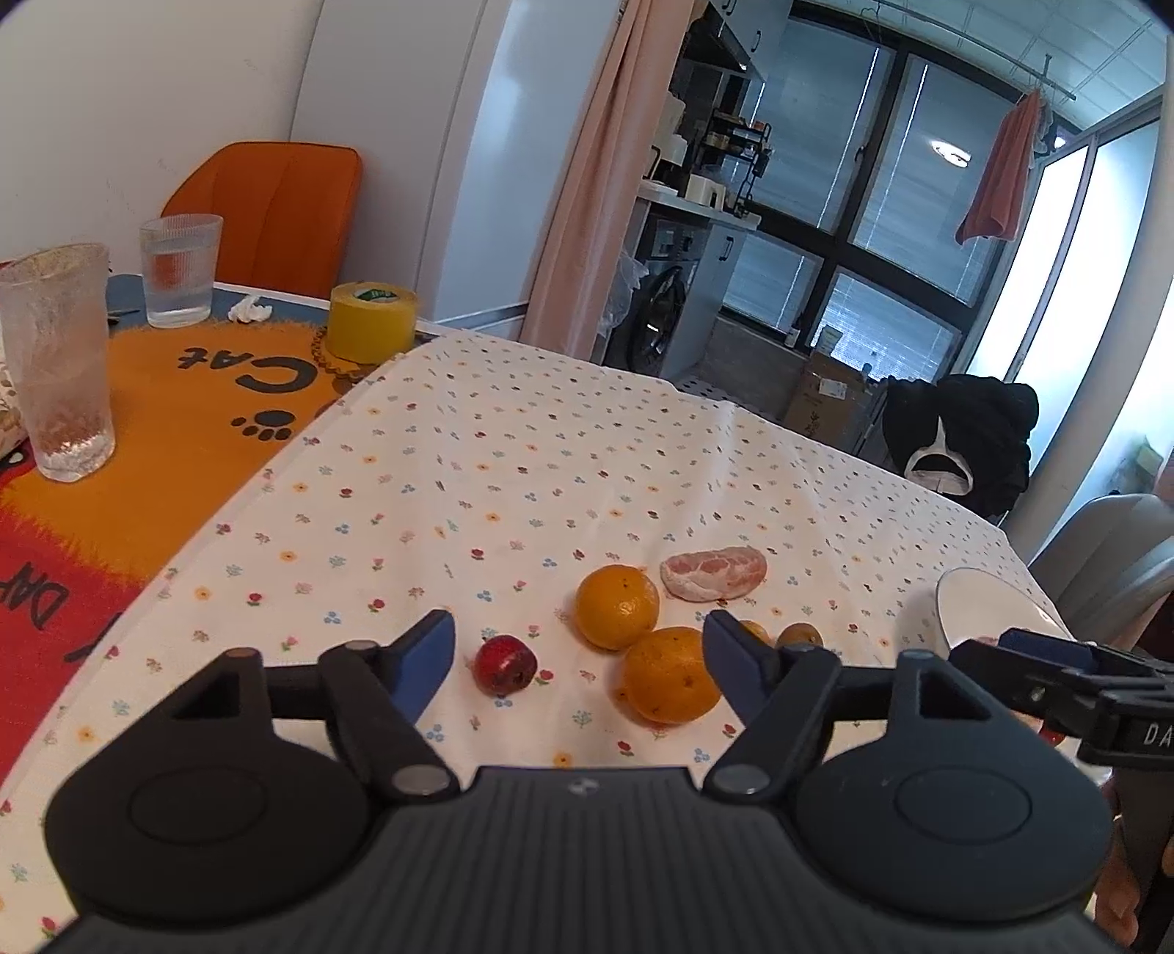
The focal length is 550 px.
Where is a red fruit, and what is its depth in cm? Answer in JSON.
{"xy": [503, 664], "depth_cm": 20.2}
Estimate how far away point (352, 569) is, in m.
0.239
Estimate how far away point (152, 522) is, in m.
0.219
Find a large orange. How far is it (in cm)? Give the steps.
Position in the image: (617, 601)
Edge pixels: (579, 631), (651, 581)
Size in pixels = √((651 − 579)² + (631 − 581)²) = 88 px
True size ≈ 4.0 cm
Depth = focal length × true size / size in pixels = 550 × 4.0 / 88 = 25.0 cm
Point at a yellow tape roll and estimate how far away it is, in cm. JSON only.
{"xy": [373, 316], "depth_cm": 40.4}
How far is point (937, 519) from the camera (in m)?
0.497
